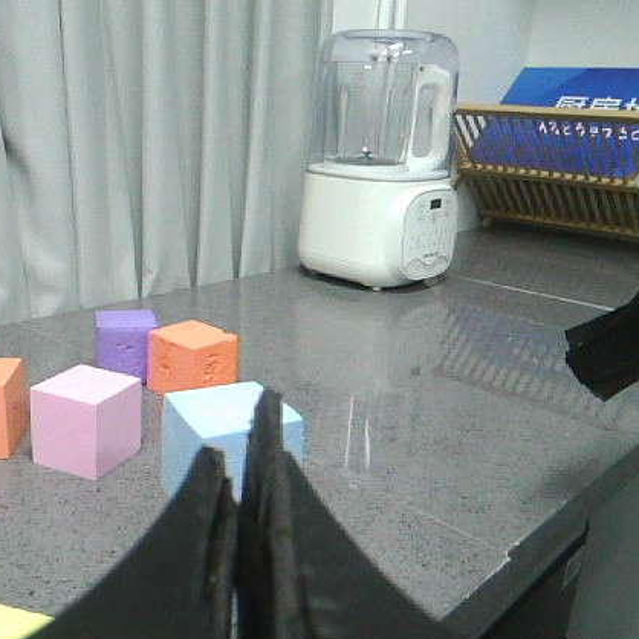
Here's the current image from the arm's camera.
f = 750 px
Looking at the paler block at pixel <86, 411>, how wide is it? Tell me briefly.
roughly 3.2 inches
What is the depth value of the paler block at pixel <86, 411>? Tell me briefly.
Approximately 21.3 inches.
